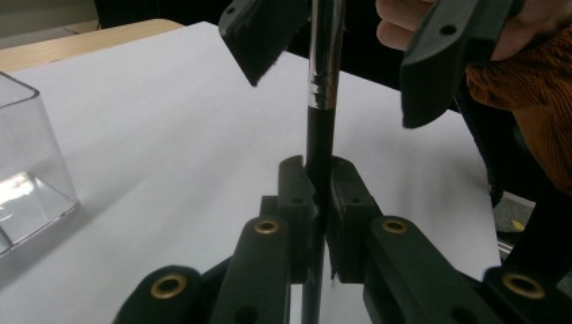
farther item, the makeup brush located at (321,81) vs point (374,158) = point (374,158)
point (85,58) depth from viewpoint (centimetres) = 35.1
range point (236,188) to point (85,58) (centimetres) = 27.3
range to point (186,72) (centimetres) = 37.7
